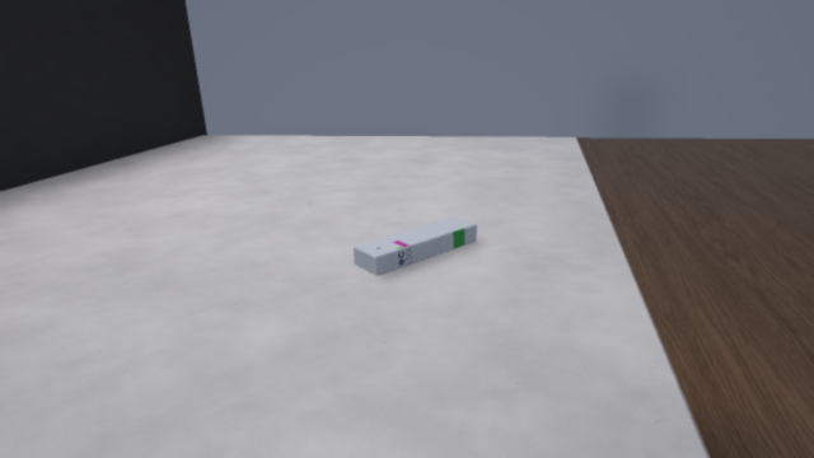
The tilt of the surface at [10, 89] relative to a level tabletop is 90°.
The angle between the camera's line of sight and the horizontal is 20°.
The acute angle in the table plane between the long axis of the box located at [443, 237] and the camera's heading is 52°.
